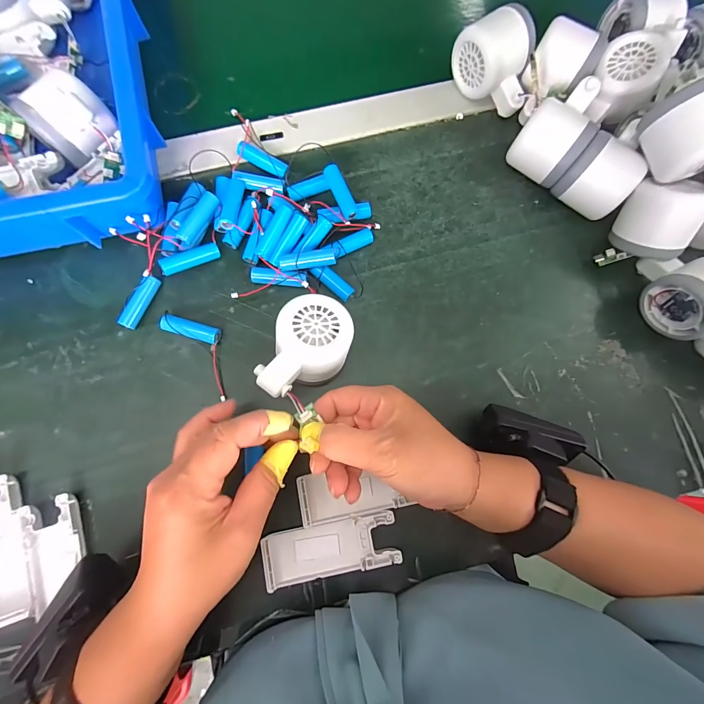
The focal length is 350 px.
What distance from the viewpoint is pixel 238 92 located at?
0.359 metres

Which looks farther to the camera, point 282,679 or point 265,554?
point 265,554

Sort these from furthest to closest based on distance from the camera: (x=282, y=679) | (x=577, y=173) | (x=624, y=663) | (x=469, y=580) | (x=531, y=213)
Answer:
(x=531, y=213)
(x=577, y=173)
(x=469, y=580)
(x=282, y=679)
(x=624, y=663)

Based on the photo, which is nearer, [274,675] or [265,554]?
[274,675]

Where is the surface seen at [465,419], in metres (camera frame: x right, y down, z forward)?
(0.099, 0.058, 0.304)

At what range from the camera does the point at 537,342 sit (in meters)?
0.326

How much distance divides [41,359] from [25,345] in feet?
0.065

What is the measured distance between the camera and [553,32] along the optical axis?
1.033ft

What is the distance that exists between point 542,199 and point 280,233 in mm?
262

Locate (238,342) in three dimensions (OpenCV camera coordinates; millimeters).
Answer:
(-102, -9, 316)

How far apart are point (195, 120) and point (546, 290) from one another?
0.381 metres

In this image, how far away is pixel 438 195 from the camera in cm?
34.7

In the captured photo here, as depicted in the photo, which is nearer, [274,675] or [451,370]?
[274,675]

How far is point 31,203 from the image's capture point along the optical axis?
0.814 feet

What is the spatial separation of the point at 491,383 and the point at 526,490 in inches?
4.39

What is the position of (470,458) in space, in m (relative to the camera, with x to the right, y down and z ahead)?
(0.076, 0.069, 0.226)

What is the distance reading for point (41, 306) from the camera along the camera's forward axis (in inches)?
12.21

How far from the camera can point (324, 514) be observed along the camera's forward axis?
28.7cm

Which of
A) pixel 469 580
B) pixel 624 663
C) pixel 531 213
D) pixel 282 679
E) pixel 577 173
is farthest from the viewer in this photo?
pixel 531 213

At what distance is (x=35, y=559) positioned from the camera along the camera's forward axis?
0.885 feet

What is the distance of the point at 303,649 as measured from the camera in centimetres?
23.0

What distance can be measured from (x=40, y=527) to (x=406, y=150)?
46.1 cm

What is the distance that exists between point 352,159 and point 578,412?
1.052 ft
